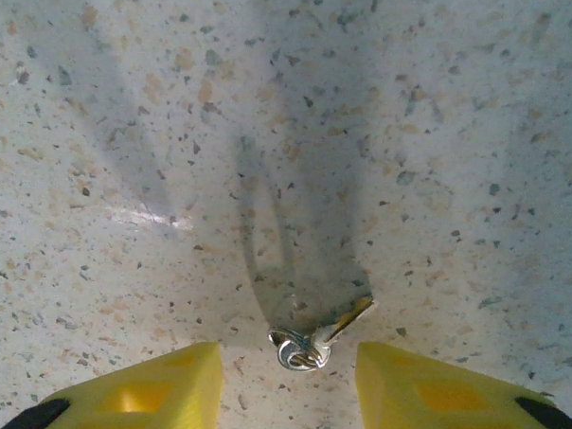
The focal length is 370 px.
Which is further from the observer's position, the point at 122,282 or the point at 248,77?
the point at 122,282

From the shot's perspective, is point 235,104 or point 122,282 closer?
point 235,104

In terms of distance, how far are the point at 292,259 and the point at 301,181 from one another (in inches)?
0.77

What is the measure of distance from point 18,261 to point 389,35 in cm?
10.7

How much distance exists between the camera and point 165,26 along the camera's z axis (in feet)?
0.23

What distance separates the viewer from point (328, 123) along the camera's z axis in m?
0.07

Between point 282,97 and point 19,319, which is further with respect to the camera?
point 19,319

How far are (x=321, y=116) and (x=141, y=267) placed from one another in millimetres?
59

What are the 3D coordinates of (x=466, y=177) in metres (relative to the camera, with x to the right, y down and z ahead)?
(0.037, -0.007, 0.075)

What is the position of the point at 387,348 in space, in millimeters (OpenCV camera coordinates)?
(23, 31, 84)

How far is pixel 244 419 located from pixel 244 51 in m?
0.10

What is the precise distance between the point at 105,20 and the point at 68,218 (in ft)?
0.16

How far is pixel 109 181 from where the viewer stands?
86 millimetres

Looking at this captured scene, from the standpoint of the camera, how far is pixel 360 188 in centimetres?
7.9

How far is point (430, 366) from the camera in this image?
0.246 ft

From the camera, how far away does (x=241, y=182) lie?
82 mm

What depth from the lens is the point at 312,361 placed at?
0.10 m

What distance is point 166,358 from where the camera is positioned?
80 millimetres

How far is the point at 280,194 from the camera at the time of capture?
8.2cm

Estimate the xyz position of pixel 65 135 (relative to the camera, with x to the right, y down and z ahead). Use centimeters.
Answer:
(-5.0, -1.8, 8.3)
